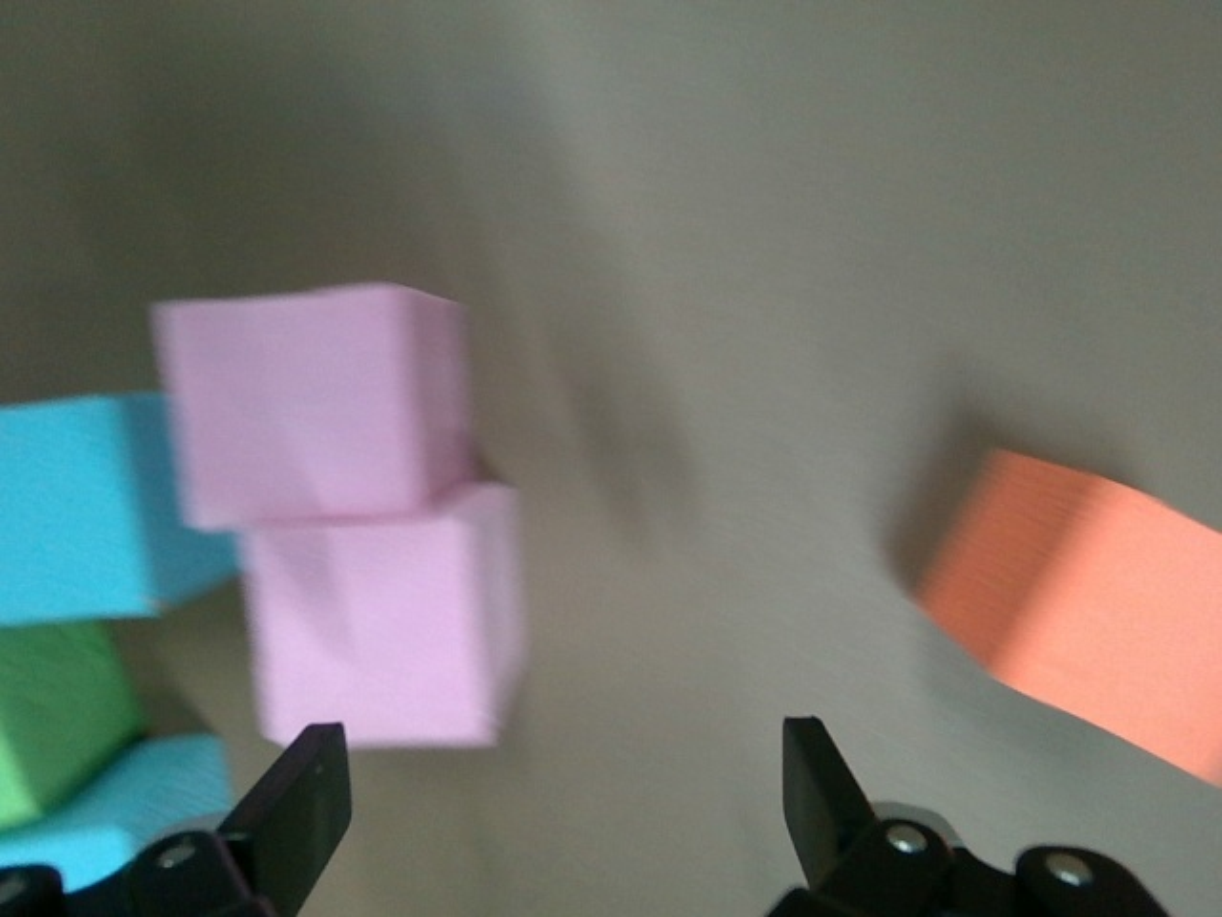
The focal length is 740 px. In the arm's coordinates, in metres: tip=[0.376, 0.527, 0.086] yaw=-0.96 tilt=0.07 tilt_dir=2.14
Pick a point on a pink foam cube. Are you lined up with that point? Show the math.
Pink foam cube: pixel (388, 631)
Where the gripper would land: (599, 607)
Error right in the image ≈ -0.049 m
Error up in the image ≈ 0.014 m (as if seen from straight overhead; perspective puts the point's pixel below the landing spot)
Image right, in the arm's axes = (cos(yaw), sin(yaw)) = (cos(-0.96), sin(-0.96)) = (0.574, -0.819)
Image up, in the arm's axes = (-sin(yaw), cos(yaw)) = (0.819, 0.574)
Move = error right × image right + error up × image up = -0.049 × (0.574, -0.819) + 0.014 × (0.819, 0.574) = (-0.017, 0.048) m
New position = tip + move = (0.376, 0.527) + (-0.017, 0.048) = (0.359, 0.575) m
Length of the move = √((-0.017)² + 0.048²) = 0.051 m
Lined up (within 0.02 m)? 0.051 ≥ 0.02, so no
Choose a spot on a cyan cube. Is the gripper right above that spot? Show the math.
Cyan cube: pixel (96, 539)
Where the gripper would land: (599, 607)
Error right in the image ≈ -0.126 m
Error up in the image ≈ 0.038 m
Image right, in the arm's axes = (cos(yaw), sin(yaw)) = (cos(-0.96), sin(-0.96)) = (0.574, -0.819)
Image up, in the arm's axes = (-sin(yaw), cos(yaw)) = (0.819, 0.574)
Move = error right × image right + error up × image up = -0.126 × (0.574, -0.819) + 0.038 × (0.819, 0.574) = (-0.041, 0.125) m
New position = tip + move = (0.376, 0.527) + (-0.041, 0.125) = (0.335, 0.652) m
Length of the move = √((-0.041)² + 0.125²) = 0.132 m
Lined up (within 0.02 m)? 0.132 ≥ 0.02, so no
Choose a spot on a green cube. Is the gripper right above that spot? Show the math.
Green cube: pixel (69, 711)
Where the gripper would land: (599, 607)
Error right in the image ≈ -0.165 m
Error up in the image ≈ -0.023 m
Image right, in the arm's axes = (cos(yaw), sin(yaw)) = (cos(-0.96), sin(-0.96)) = (0.574, -0.819)
Image up, in the arm's axes = (-sin(yaw), cos(yaw)) = (0.819, 0.574)
Move = error right × image right + error up × image up = -0.165 × (0.574, -0.819) + (-0.023) × (0.819, 0.574) = (-0.114, 0.122) m
New position = tip + move = (0.376, 0.527) + (-0.114, 0.122) = (0.262, 0.649) m
Length of the move = √((-0.114)² + 0.122²) = 0.167 m
Lined up (within 0.02 m)? 0.167 ≥ 0.02, so no
